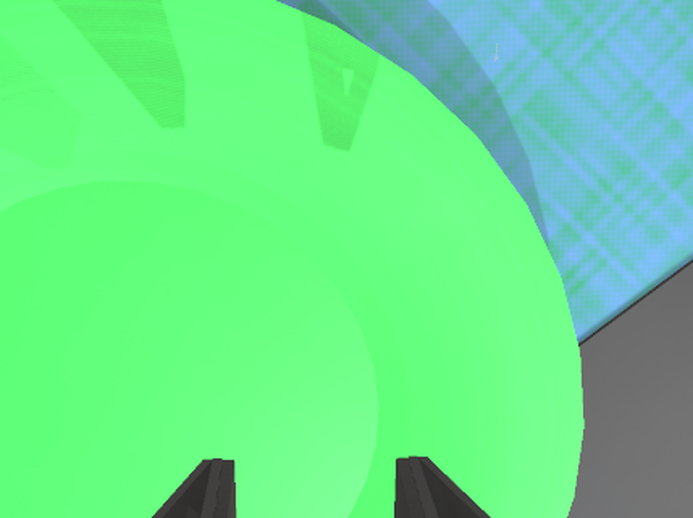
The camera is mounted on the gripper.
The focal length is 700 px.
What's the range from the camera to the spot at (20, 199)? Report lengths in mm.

Approximately 162 millimetres.

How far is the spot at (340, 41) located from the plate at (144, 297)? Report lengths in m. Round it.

Approximately 0.08 metres.

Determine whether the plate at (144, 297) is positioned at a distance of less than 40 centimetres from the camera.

Yes.

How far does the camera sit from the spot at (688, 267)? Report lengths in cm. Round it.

Approximately 18 centimetres.

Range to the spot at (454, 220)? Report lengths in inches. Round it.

Approximately 6 inches.

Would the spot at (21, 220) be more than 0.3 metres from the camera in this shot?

No.

